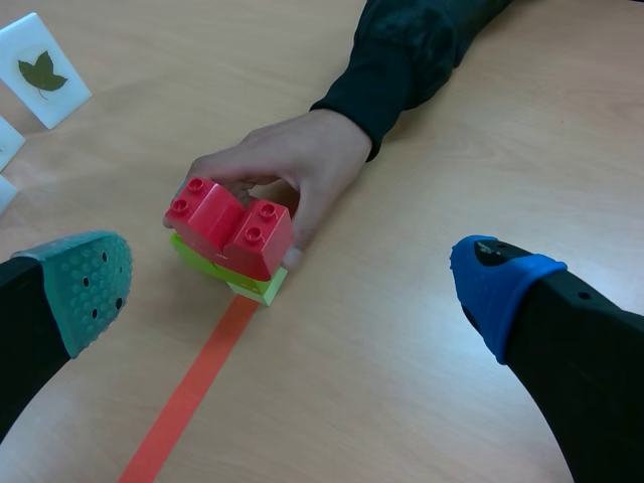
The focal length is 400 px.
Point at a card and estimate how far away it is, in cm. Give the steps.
Pixel: (36, 70)
Endpoints: (11, 89), (63, 53)
Span in the image = sqrt((63 - 11)**2 + (89 - 53)**2) = 63 px
Real span ~ 6.0 cm
Depth = focal length * real span / span in the image = 400 * 6.0 / 63 = 38.1 cm
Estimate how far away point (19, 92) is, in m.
0.370
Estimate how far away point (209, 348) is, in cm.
28.6
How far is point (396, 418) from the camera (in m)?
0.254
